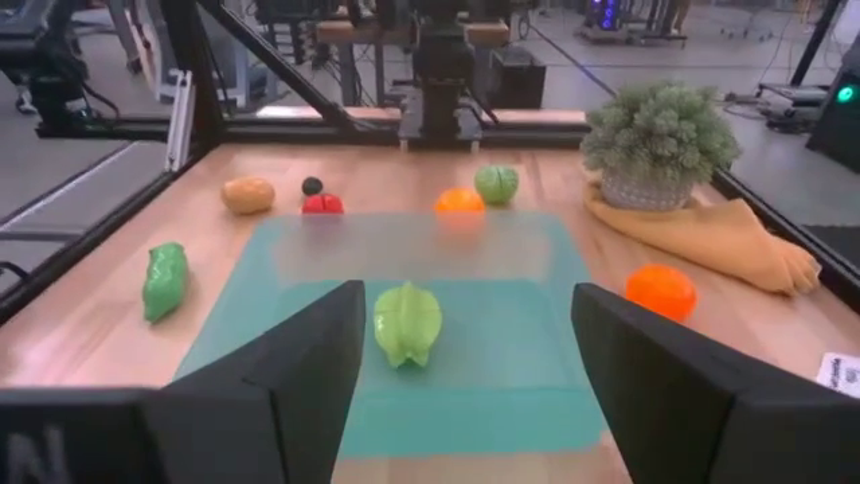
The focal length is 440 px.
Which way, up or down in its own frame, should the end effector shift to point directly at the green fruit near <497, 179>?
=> down
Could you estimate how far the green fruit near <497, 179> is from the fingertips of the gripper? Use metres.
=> 0.409 m
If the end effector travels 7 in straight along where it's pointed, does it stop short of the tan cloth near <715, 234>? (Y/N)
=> Y
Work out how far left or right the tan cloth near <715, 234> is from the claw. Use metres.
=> right 0.269 m
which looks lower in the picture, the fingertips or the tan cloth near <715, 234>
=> the fingertips
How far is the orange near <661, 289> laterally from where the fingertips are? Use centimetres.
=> right 17.6 cm
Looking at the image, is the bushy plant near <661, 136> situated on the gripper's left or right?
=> right
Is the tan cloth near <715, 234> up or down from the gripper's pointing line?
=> down
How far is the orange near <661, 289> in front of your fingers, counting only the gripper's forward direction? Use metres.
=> 0.217 m
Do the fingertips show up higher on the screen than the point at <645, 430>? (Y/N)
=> Y
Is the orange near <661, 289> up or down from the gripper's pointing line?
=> down
